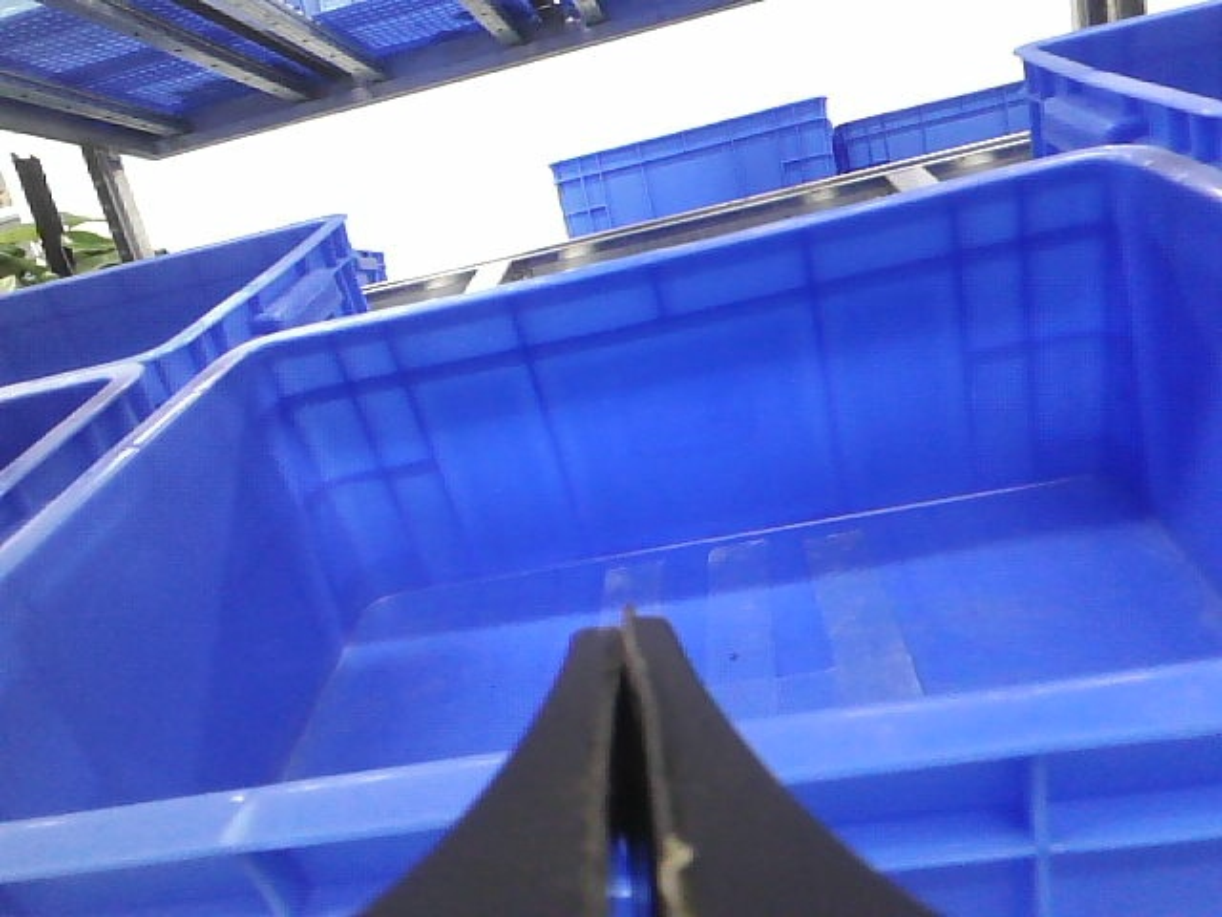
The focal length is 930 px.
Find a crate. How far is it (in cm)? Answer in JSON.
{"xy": [778, 148], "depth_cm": 126.4}
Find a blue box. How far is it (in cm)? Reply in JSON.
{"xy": [990, 113], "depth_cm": 144.9}
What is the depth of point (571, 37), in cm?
166.8
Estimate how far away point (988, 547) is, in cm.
42.4
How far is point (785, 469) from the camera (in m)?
0.461
